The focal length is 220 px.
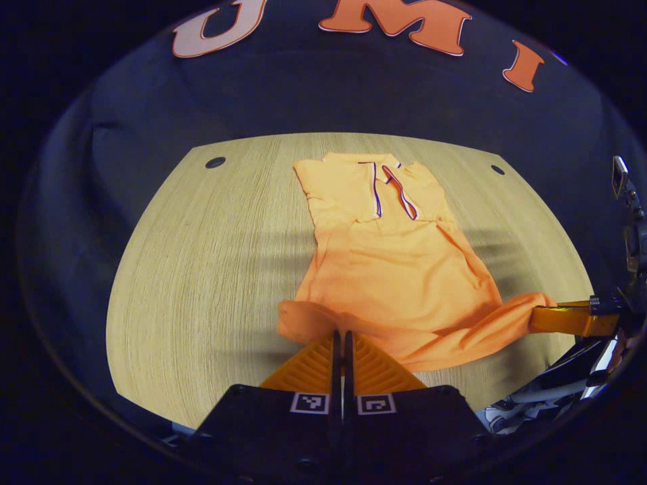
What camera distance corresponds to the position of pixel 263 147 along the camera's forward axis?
533 millimetres

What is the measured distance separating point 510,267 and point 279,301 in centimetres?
40.6

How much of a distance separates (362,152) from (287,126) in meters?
0.251

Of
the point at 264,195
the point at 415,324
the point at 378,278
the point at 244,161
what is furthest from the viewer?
the point at 244,161

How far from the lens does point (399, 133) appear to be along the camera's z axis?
0.566 meters

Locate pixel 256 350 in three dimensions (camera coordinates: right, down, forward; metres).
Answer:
(-0.085, 0.150, 0.226)

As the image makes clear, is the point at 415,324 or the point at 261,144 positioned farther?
the point at 261,144

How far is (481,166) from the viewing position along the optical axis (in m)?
0.512

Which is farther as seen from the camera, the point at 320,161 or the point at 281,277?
the point at 320,161

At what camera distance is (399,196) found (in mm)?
389

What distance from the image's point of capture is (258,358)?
219 millimetres

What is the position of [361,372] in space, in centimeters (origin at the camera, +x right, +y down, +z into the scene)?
(1.8, 7.7, 9.2)

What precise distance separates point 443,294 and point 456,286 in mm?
29

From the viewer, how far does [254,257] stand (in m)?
0.310

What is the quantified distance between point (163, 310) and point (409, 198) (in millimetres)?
473

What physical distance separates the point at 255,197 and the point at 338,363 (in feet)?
1.213

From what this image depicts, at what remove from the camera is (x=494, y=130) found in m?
0.463

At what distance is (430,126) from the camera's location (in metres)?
0.519

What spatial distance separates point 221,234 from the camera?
13.29 inches

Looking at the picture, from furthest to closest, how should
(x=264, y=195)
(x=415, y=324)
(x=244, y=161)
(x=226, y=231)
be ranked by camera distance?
(x=244, y=161)
(x=264, y=195)
(x=226, y=231)
(x=415, y=324)

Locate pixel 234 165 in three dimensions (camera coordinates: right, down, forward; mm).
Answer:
(-225, -218, 477)

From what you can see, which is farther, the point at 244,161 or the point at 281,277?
the point at 244,161

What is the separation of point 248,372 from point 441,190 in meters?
0.490
